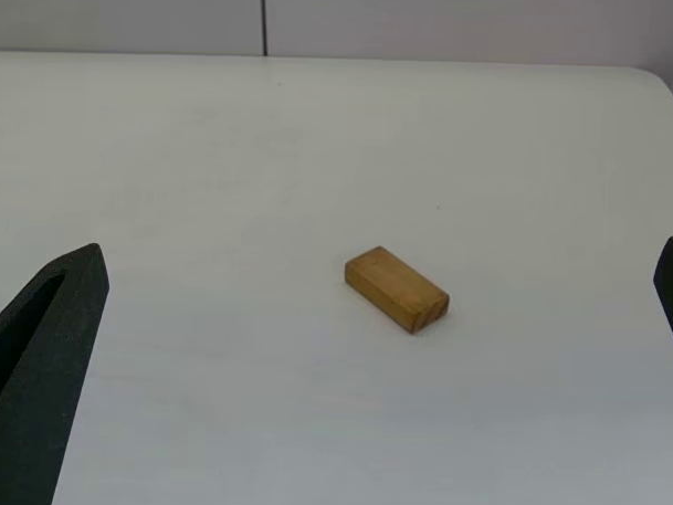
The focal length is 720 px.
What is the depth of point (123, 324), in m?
0.436
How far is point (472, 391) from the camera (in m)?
0.399
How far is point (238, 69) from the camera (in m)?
0.711
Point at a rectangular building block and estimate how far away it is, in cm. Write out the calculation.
Pixel: (398, 287)
Edge pixels: (354, 258), (437, 320)
Size in the image = √((437 − 354)² + (320 − 258)²) = 104 px
True size ≈ 6.6 cm
Distance from the camera = focal length × true size / size in the image = 720 × 6.6 / 104 = 45.7 cm
